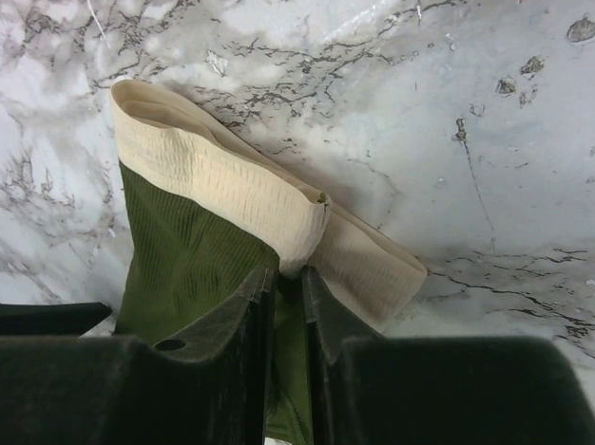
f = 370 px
I'd like the distance from the camera to the spot at <377, 254>.
[A] 5.6 in
[B] 11.7 in
-> A
Estimate, in the real 3D scene, the distance from the spot at <354, 10> to the spot at <548, 303>.
[A] 4.3 in
[B] 6.5 in
-> A
Could you check if the spot at <113, 310> is closer to the camera than 30 in?
[A] Yes
[B] No
-> A
How far back from the lens is the spot at <207, 23>?
[A] 5.8 in
[B] 11.5 in
[C] 22.8 in
-> A
Find the real distance, not the image one, between the spot at <207, 23> and the spot at <382, 192>.
[A] 1.9 in
[B] 7.4 in
[C] 3.8 in
[D] 1.0 in
-> C
What distance is the spot at <354, 10> from the camera at?
[A] 2.2 in
[B] 4.5 in
-> B
How far does the camera sit from the spot at <382, 192>?
[A] 3.4 in
[B] 8.0 in
[C] 5.2 in
[D] 2.3 in
-> C
At what distance from the camera does the spot at <566, 189> appear?
[A] 16.9 in
[B] 4.0 in
[C] 8.2 in
-> B
